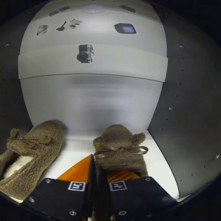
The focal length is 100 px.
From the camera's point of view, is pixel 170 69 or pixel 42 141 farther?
pixel 170 69

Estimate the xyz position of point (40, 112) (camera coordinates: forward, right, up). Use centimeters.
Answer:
(21.9, -18.4, -0.4)

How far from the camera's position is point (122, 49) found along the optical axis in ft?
0.591

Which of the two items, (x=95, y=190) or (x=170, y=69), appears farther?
(x=170, y=69)

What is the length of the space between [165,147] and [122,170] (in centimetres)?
15.5

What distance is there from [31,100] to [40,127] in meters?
0.096

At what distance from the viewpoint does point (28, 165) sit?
0.075 metres

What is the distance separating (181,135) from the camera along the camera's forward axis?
0.150 m

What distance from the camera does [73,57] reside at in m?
0.173

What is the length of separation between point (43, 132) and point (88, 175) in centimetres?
13.6

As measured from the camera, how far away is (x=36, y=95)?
0.642 ft

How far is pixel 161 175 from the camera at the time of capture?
0.142m

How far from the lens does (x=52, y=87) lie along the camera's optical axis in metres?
0.196

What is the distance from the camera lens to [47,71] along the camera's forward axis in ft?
0.575

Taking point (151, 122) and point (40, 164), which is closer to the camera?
point (40, 164)

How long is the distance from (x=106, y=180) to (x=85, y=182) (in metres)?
0.020

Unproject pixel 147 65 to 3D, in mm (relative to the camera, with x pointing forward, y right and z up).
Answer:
(202, 88, 120)
